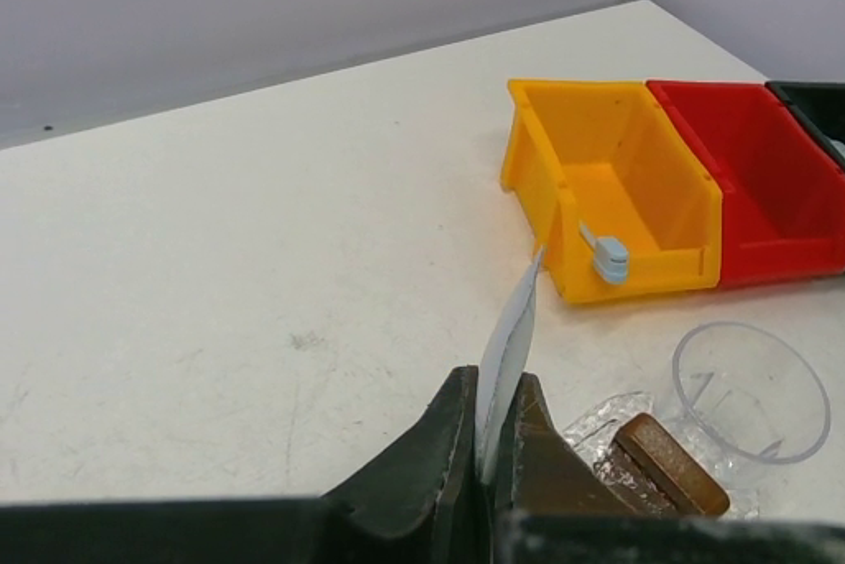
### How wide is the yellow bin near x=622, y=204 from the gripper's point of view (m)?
~0.154 m

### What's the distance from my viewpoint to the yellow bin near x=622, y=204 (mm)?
~543 mm

